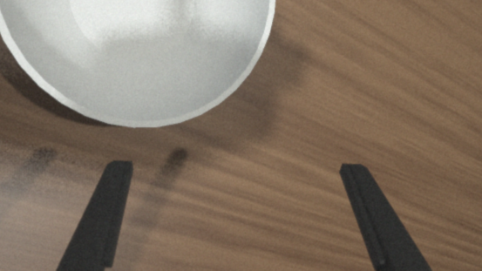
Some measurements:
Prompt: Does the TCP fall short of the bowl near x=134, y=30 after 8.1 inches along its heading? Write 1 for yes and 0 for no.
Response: 0

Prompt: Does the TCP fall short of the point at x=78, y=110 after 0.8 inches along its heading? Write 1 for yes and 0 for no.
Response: 1

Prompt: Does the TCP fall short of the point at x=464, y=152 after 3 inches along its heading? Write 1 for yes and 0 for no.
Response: 1

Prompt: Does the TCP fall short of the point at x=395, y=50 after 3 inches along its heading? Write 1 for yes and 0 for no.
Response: 1

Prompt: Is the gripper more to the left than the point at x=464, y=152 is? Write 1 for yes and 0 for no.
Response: 1

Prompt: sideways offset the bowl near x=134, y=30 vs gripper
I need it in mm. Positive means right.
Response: -49

